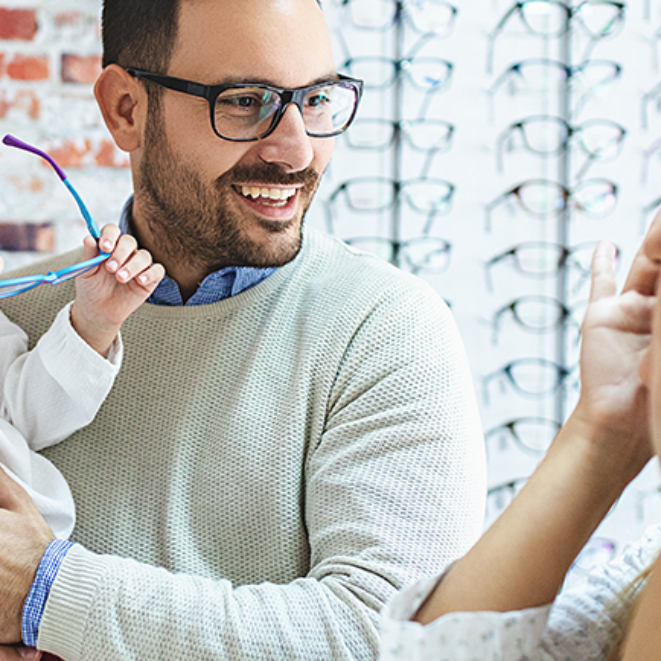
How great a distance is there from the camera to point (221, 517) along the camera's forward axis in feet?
4.31

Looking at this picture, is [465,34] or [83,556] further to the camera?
[465,34]

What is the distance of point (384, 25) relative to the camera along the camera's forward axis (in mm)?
2730

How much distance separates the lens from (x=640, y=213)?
2871 millimetres

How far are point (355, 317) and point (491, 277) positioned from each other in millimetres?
1533

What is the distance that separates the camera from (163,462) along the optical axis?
1.35 meters

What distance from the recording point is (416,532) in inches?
46.5

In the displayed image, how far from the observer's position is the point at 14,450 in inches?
50.5

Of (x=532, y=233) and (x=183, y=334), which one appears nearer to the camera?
(x=183, y=334)

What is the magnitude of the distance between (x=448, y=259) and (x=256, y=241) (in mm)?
1443

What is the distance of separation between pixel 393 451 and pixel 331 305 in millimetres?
297

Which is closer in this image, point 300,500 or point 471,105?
point 300,500

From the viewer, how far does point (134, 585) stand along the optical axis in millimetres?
1134

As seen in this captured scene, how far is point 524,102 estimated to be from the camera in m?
2.81

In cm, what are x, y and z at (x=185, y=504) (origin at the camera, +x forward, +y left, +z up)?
(133, 22, -26)

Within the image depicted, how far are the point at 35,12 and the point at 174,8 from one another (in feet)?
4.00

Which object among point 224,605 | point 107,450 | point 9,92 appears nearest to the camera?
point 224,605

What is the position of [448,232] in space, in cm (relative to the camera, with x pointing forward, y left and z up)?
(282, -38, 32)

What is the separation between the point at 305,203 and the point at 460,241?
1.40 m

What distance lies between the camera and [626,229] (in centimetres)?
287

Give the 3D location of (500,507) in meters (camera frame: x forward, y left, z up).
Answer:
(2.83, -0.54, -0.57)

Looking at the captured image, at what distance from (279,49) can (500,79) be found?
61.2 inches

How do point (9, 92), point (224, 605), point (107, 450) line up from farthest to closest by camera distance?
point (9, 92)
point (107, 450)
point (224, 605)
